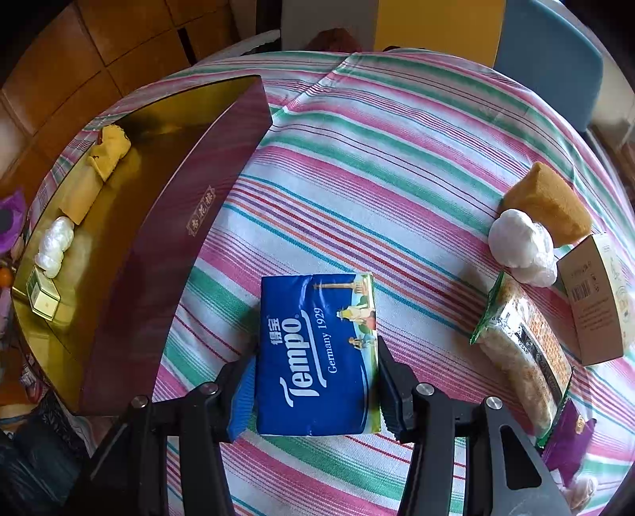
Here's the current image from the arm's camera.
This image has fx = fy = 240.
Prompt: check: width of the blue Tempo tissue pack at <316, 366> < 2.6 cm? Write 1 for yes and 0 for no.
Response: 0

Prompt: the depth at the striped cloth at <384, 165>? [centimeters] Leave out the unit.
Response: 17.1

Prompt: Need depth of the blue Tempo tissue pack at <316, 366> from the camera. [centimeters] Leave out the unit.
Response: 9.5

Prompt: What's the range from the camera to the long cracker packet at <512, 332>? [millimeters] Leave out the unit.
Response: 93

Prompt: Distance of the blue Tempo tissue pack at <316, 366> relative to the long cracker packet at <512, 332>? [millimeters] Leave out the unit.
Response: 102

